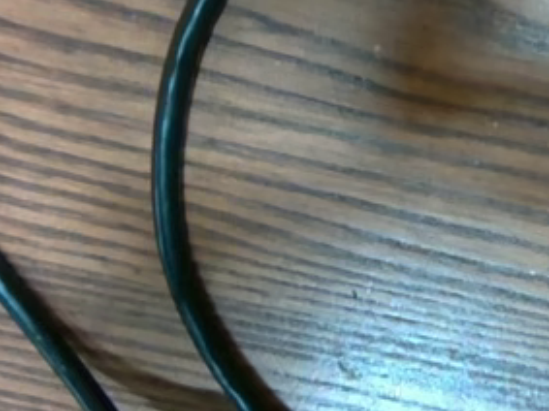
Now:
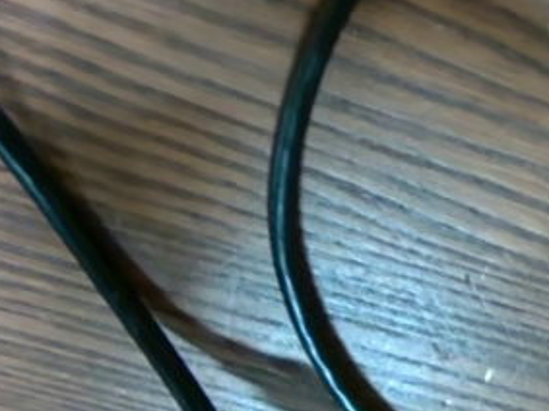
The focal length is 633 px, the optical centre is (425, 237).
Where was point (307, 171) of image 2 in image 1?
[191, 204]
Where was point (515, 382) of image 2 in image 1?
[426, 397]
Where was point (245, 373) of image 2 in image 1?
[171, 408]
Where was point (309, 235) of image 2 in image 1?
[203, 265]
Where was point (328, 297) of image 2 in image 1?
[233, 325]
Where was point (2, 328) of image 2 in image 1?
out of view
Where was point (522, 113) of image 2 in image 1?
[369, 130]
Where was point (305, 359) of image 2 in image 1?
[218, 387]
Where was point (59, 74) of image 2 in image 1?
out of view
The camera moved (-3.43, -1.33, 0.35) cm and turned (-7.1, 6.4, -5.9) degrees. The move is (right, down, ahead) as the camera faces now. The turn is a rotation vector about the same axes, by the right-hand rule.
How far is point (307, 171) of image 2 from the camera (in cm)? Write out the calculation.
Same point in image 1: (191, 204)
Lens distortion: small
With the camera's turn undone = (191, 204) rotated by (7.1, -6.4, 5.9) degrees = (111, 91)
Disparity in x = 111 - 307 = -196 px
Pixels from centre = 111 - 425 = -314 px
Depth = (focal length * move right - pixels from centre * move ahead) / disparity = (633 * (-3.43) - (-314) * 0.35) / (-196) = (-2171.19 - (-109.9)) / (-196) = -2061.29 / (-196) = 10.5 cm
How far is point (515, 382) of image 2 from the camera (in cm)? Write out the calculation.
Same point in image 1: (426, 397)
Lens distortion: small
With the camera's turn undone = (426, 397) rotated by (7.1, -6.4, 5.9) degrees = (344, 312)
Disparity in x = 344 - 515 = -171 px
Pixels from centre = 344 - 425 = -81 px
Depth = (focal length * move right - pixels from centre * move ahead) / disparity = (633 * (-3.43) - (-81) * 0.35) / (-171) = (-2171.19 - (-28.35)) / (-171) = -2142.84 / (-171) = 12.5 cm
